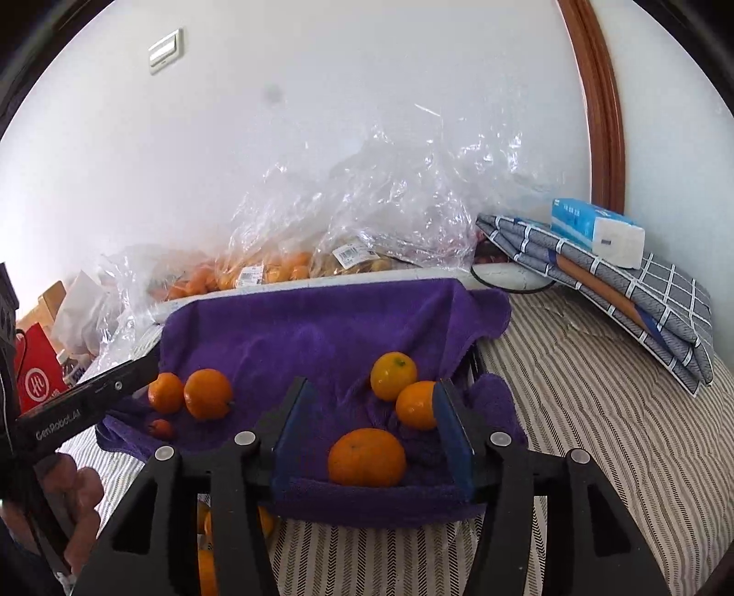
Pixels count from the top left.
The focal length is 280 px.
Say how much deeper the tissue pack seen at [596, 231] sits than point [580, 408]. Roughly is fine.
8 cm
For this image, determine the depth of the towel seen at [320, 330]. Roughly is fine.
28 cm
If I'm looking through this camera, how far away is point [597, 394]? Roughly is fine.
16 cm
hey which is further back, point [586, 323] or point [214, 147]
point [214, 147]
